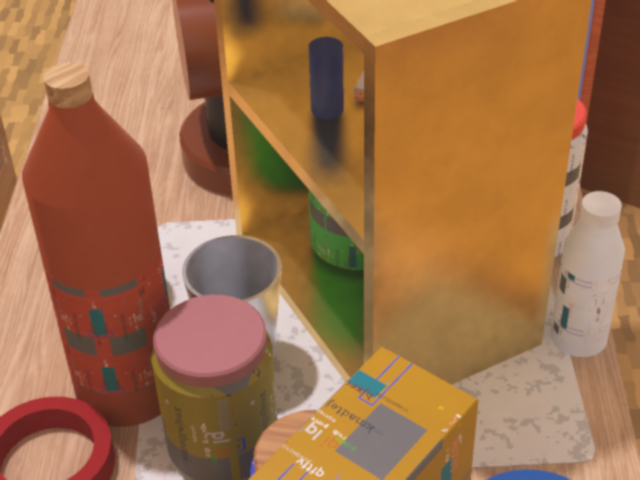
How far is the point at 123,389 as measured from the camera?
940 mm

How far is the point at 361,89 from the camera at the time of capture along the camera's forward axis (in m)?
0.980

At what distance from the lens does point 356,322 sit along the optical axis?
1031mm

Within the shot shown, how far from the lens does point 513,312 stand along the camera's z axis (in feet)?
3.200

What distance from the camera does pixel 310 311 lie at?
104.2 cm

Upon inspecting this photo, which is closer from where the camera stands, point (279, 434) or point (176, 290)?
point (279, 434)

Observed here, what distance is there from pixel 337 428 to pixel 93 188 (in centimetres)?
28.3

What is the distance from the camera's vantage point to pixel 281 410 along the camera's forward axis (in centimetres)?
97.9

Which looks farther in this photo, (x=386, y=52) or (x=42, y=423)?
(x=42, y=423)

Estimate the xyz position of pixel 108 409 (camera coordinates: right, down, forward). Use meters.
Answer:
(-0.169, 0.135, 0.957)

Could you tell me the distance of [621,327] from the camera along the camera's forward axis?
231.8 cm

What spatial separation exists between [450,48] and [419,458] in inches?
11.08

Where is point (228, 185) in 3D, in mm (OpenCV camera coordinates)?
(-89, -53, 1170)

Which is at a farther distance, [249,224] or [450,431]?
[249,224]

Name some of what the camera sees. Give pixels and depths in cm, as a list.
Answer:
- cylinder (326, 77): 93.7 cm
- jar (214, 385): 84.8 cm

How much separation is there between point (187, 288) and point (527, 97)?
0.300 meters

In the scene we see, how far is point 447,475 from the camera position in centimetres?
64.6

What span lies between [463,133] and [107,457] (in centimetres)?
36.8
